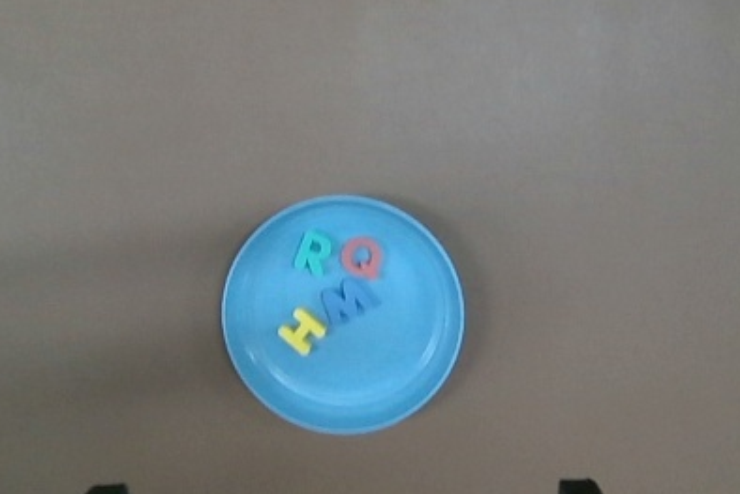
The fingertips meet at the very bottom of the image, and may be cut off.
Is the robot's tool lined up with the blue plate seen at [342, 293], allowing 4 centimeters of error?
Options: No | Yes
No

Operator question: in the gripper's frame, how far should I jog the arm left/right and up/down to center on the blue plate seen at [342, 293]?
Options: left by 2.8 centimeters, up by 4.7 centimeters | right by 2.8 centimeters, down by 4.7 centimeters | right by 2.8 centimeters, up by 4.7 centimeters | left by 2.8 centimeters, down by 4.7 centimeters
left by 2.8 centimeters, down by 4.7 centimeters

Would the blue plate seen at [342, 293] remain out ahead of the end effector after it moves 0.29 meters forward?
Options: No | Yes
Yes

